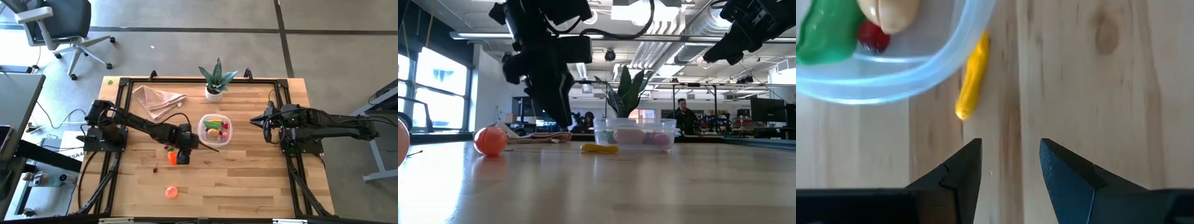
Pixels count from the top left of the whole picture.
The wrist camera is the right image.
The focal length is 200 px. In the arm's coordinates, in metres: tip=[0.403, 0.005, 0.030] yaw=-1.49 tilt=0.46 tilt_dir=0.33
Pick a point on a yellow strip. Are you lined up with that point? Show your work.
Yellow strip: pixel (971, 78)
Where the gripper would land: (1017, 144)
Offset right in the image ≈ -0.034 m
Offset up in the image ≈ 0.050 m
Image right, in the arm's axes = (cos(yaw), sin(yaw)) = (cos(-1.49), sin(-1.49)) = (0.081, -0.997)
Image up, in the arm's axes = (-sin(yaw), cos(yaw)) = (0.997, 0.081)
Move = offset right × image right + offset up × image up = -0.034 × (0.081, -0.997) + 0.050 × (0.997, 0.081) = (0.047, 0.038) m
Goal = tip + move = (0.403, 0.005) + (0.047, 0.038) = (0.450, 0.043) m
Length of the move = √(0.047² + 0.038²) = 0.060 m
Lined up (within 0.02 m)? 0.060 ≥ 0.02, so no
